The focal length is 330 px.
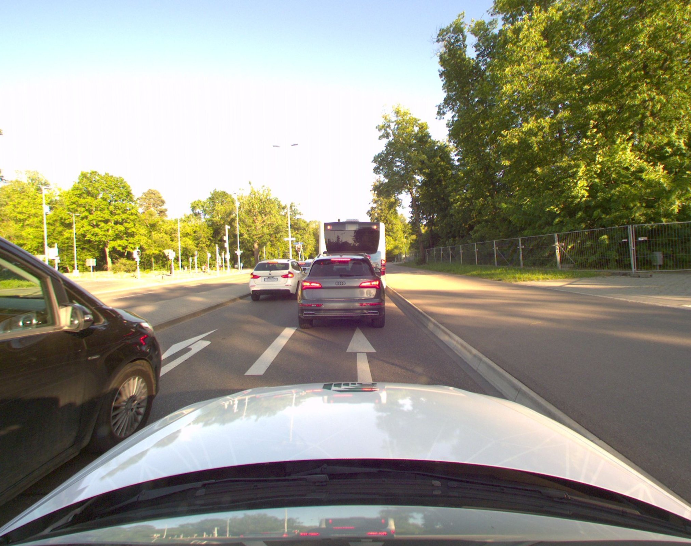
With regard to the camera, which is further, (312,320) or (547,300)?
(547,300)

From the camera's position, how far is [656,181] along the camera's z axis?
1307 cm

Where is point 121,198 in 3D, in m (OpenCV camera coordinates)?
(-45.71, -15.02, 67.14)

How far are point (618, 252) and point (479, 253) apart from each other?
11917 millimetres

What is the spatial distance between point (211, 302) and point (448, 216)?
29.5m

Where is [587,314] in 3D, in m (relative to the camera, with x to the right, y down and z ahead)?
(4.82, 0.81, 6.67)

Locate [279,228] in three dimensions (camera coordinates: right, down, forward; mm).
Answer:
(-13537, -9202, 67913)

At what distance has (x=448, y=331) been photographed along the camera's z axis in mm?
5927

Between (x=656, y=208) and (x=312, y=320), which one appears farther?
(x=656, y=208)

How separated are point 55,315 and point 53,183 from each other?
312 feet

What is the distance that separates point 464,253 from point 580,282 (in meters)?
21.1

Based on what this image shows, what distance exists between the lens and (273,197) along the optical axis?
70.3 metres

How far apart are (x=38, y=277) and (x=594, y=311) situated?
8652 mm

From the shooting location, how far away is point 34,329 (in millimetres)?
2082

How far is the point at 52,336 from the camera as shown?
210 centimetres

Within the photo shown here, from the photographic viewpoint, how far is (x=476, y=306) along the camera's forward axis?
8.37 metres

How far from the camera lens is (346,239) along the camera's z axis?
1243 cm

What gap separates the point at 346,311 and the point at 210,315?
464cm

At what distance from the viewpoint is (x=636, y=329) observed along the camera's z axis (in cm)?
530

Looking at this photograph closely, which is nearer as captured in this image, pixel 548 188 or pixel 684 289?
pixel 684 289

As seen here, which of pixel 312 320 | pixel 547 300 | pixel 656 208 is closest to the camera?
pixel 312 320

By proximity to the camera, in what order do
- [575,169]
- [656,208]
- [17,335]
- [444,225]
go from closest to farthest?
[17,335] < [656,208] < [575,169] < [444,225]

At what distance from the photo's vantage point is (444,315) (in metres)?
7.47
